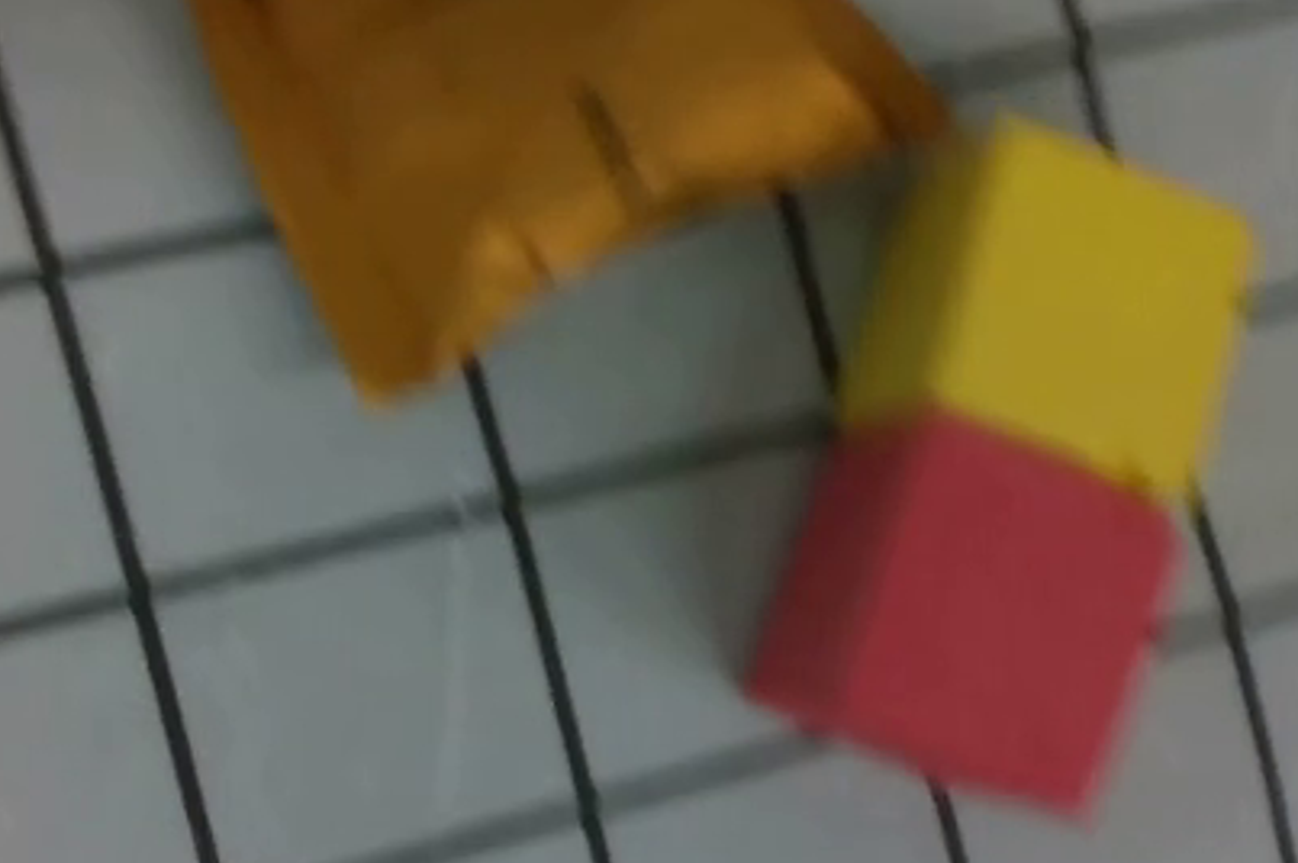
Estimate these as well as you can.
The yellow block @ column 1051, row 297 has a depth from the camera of 9.5 in.
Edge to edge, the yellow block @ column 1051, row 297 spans 1.9 in.
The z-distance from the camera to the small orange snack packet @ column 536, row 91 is 9.7 in.
